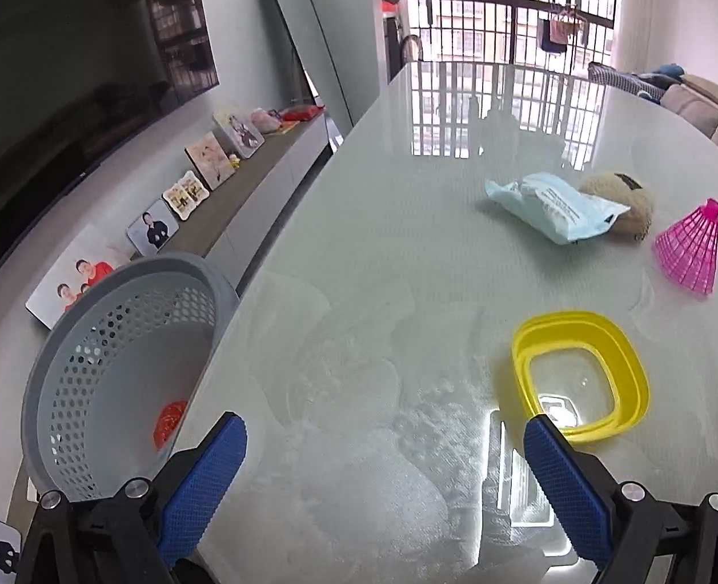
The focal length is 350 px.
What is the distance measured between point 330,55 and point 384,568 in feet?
7.67

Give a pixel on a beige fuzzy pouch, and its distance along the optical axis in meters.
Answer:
(631, 199), 0.200 meters

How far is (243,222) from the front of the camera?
1.08 meters

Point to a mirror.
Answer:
(300, 32)

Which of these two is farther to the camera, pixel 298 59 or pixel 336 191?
pixel 298 59

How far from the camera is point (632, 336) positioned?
0.545ft

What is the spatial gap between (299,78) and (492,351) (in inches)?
77.87

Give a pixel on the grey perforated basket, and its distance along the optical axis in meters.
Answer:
(100, 347), 0.326 meters

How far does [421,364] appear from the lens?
0.18 m

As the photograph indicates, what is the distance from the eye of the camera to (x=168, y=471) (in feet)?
0.24

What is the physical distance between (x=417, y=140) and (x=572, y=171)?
17.9 centimetres

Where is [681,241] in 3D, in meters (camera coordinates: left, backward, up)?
(-0.243, -0.180, 0.046)

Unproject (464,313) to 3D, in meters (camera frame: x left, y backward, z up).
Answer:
(-0.061, -0.195, -0.012)

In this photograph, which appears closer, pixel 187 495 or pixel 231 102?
pixel 187 495

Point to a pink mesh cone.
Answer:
(691, 250)

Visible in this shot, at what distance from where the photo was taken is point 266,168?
1.22m

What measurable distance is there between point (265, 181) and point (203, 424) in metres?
1.16

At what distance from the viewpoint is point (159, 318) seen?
0.36 metres

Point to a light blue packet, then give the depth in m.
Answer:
(554, 210), 0.203 m

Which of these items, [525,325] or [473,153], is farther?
[473,153]

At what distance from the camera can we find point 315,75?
1.74m

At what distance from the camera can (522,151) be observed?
0.35m
